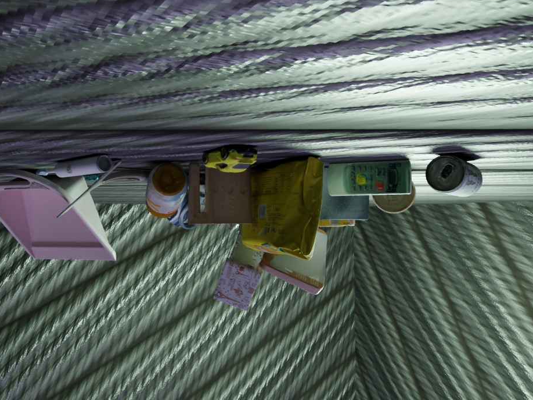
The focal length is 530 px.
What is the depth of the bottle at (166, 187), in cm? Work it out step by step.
Opposite edges: (166, 162), (166, 217)
Actual size across the line of sight ≈ 9.9 cm
Size in the image = 217 - 162 = 55 px
Depth = focal length * actual size / size in the image = 530 * 9.9 / 55 = 95.4 cm
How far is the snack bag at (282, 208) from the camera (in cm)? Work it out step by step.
Opposite edges: (308, 156), (307, 259)
Actual size across the line of sight ≈ 17.4 cm
Size in the image = sqrt((308 - 307)^2 + (259 - 156)^2) = 103 px
Depth = focal length * actual size / size in the image = 530 * 17.4 / 103 = 89.5 cm
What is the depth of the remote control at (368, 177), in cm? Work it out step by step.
Opposite edges: (326, 181), (411, 176)
Actual size across the line of sight ≈ 14.1 cm
Size in the image = sqrt((411 - 326)^2 + (181 - 176)^2) = 85 px
Depth = focal length * actual size / size in the image = 530 * 14.1 / 85 = 87.9 cm
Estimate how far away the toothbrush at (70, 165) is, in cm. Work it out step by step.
Opposite edges: (37, 174), (112, 161)
Actual size across the line of sight ≈ 12.3 cm
Size in the image = sqrt((112 - 37)^2 + (174 - 161)^2) = 76 px
Depth = focal length * actual size / size in the image = 530 * 12.3 / 76 = 85.8 cm
